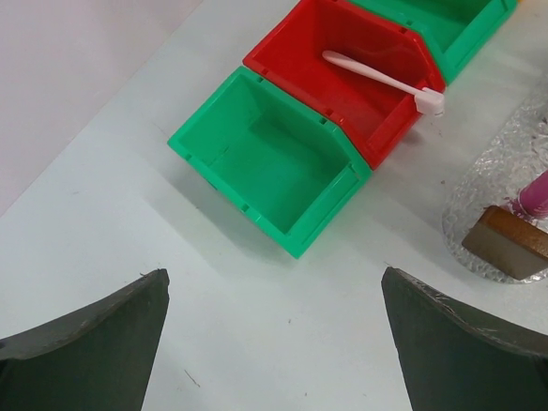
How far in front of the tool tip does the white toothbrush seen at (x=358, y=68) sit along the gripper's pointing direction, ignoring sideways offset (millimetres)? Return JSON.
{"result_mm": 321}

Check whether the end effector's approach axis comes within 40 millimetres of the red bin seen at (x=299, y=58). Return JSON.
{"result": false}

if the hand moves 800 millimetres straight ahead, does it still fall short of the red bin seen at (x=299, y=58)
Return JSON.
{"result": false}

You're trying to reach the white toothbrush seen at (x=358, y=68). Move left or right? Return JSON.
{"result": "right"}

